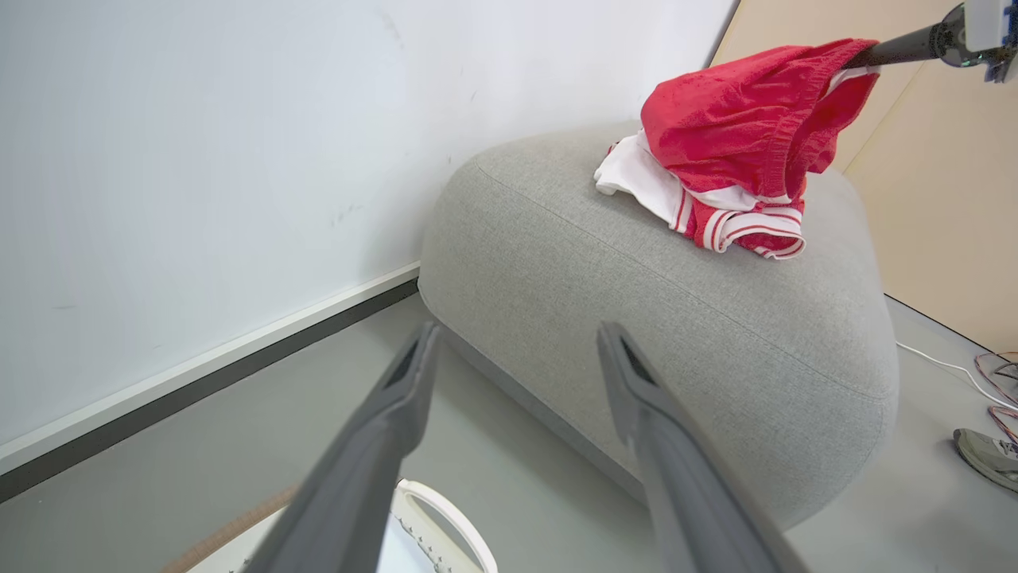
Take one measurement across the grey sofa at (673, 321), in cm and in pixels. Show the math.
Real size: about 54.8 cm
Opposite edges: (421, 263), (898, 373)
Size in pixels = sqrt((898 - 421)^2 + (373 - 263)^2) = 490 px
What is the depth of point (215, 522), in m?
0.402
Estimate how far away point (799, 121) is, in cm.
32.5
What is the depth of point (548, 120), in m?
0.797
